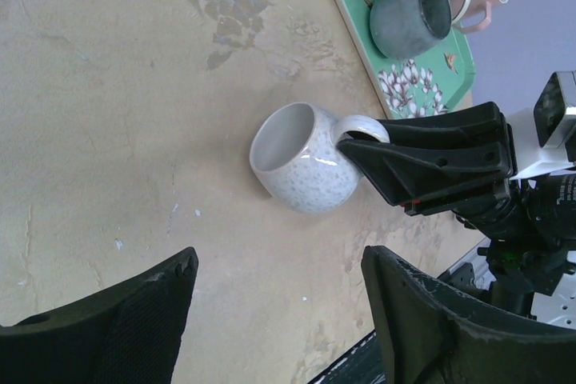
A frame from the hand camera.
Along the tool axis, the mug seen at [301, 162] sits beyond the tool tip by 12cm.
